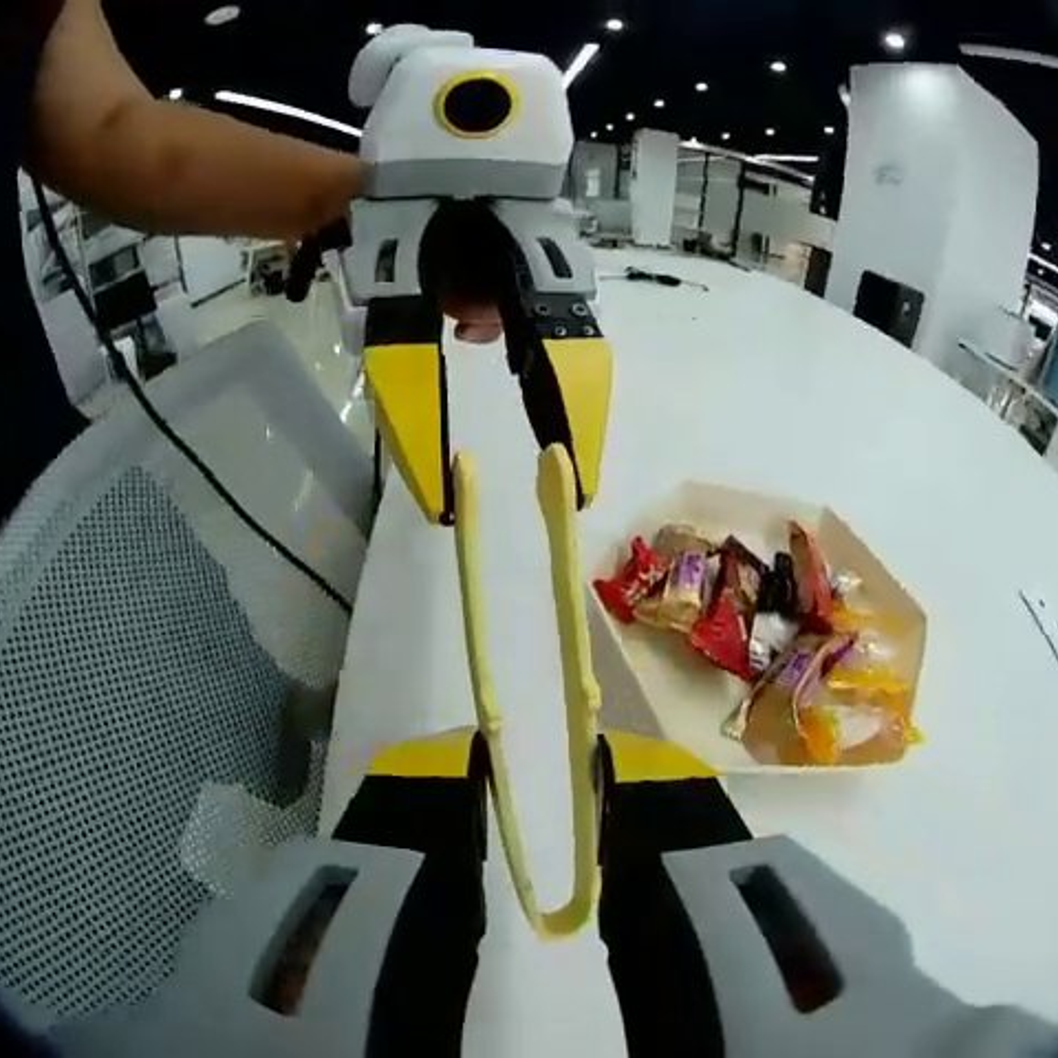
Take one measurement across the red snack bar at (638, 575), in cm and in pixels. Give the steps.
Real size ≈ 3.9 cm
Opposite edges: (607, 608), (657, 555)
Size in the image = sqrt((657 - 607)^2 + (608 - 555)^2) = 73 px
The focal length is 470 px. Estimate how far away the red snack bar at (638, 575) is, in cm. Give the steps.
Distance = focal length * real size / size in the image = 470 * 3.9 / 73 = 25.1 cm
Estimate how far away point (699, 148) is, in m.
4.418
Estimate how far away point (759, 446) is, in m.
0.414
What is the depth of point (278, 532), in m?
0.262
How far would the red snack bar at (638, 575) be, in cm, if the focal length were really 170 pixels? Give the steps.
Distance = focal length * real size / size in the image = 170 * 3.9 / 73 = 9.1 cm
